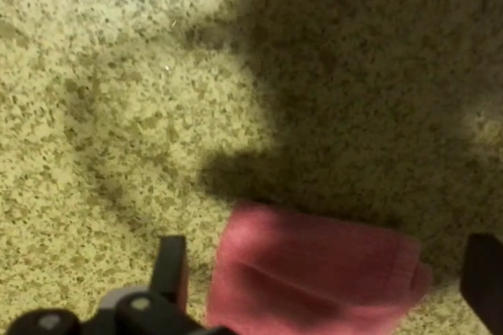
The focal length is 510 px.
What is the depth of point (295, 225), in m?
0.318
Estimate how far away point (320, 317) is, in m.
0.329
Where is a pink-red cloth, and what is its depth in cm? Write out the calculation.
Pixel: (322, 278)
Opposite edges: (213, 274), (404, 312)
Size in pixels = √((404 - 213)² + (312 - 274)²) = 195 px
True size ≈ 12.4 cm
Distance = focal length · true size / size in pixels = 510 · 12.4 / 195 = 32.4 cm
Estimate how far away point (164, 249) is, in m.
0.143
